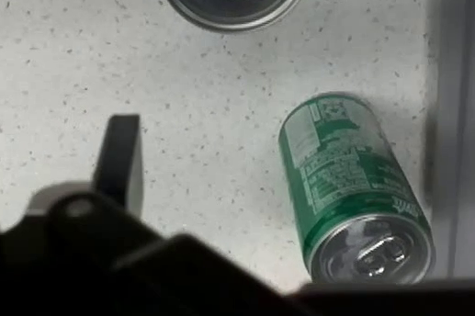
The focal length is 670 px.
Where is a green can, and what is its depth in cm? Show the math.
Position in the image: (363, 227)
Opposite edges: (293, 204), (406, 179)
Size in the image = √((406 - 293)² + (204 - 179)²) = 116 px
Real size ≈ 5.2 cm
Depth = focal length · real size / size in the image = 670 · 5.2 / 116 = 30.0 cm
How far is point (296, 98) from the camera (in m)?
0.371
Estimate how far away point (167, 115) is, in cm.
37.4
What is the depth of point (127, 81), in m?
0.364
